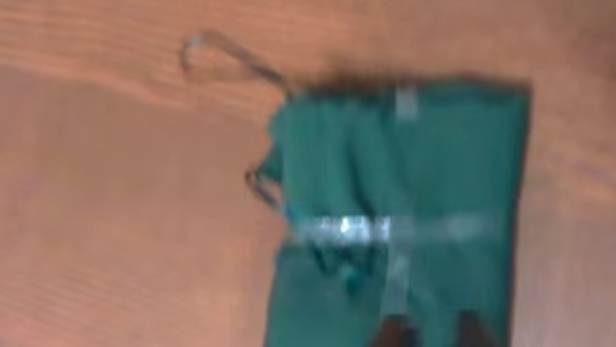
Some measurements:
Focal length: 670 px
[INFO] distance camera to the spot at [495, 235]: 35.3 cm
[INFO] farther item, the spot at [387, 175] vs the spot at [157, 9]: The spot at [157, 9]
[INFO] distance camera to the spot at [485, 62]: 39.8 cm
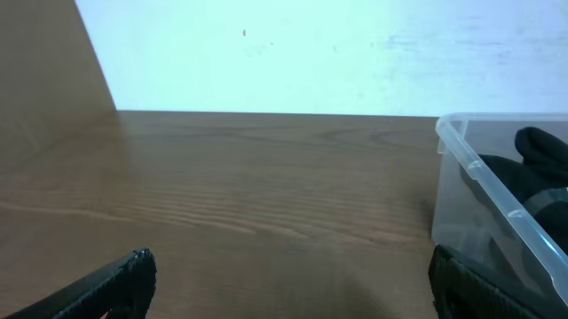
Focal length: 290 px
[INFO] distance camera to the spot at [321, 100]: 61.1 cm
[INFO] farther item, the spot at [553, 198] vs the spot at [317, 27]: The spot at [317, 27]
[INFO] distance camera to the spot at [175, 262]: 30.5 cm
